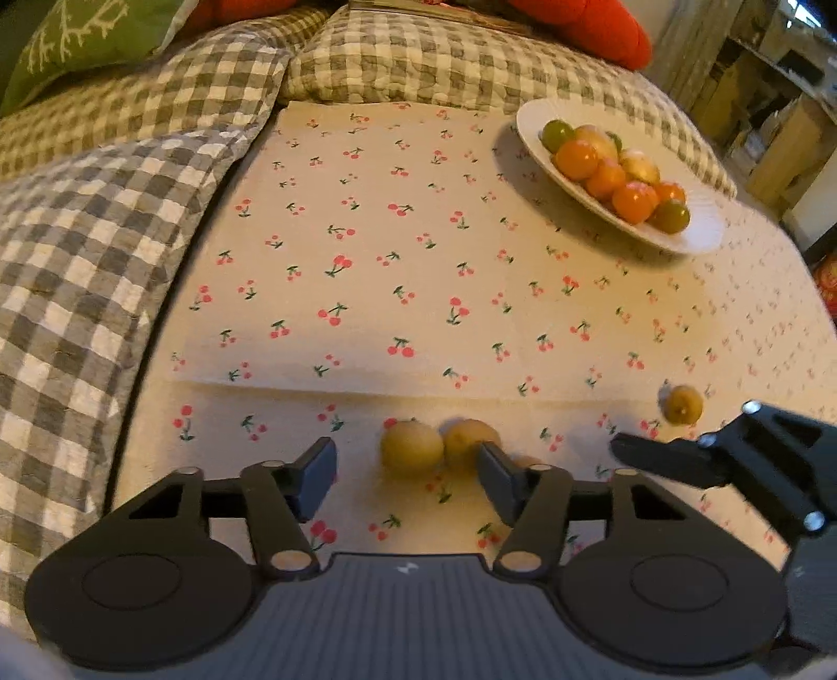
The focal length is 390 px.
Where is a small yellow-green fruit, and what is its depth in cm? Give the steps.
Position in the image: (411, 444)
Edges: (380, 448), (443, 448)
Apparent size = 443 - 380 = 63 px
Physical size: about 2.8 cm
Depth = focal length * physical size / apparent size = 390 * 2.8 / 63 = 17.3 cm
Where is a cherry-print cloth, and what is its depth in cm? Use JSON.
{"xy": [393, 263], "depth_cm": 23.9}
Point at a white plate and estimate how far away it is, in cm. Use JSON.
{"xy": [704, 232], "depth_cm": 25.4}
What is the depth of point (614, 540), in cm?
6.0
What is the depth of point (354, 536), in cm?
16.4
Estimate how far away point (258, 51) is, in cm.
25.4
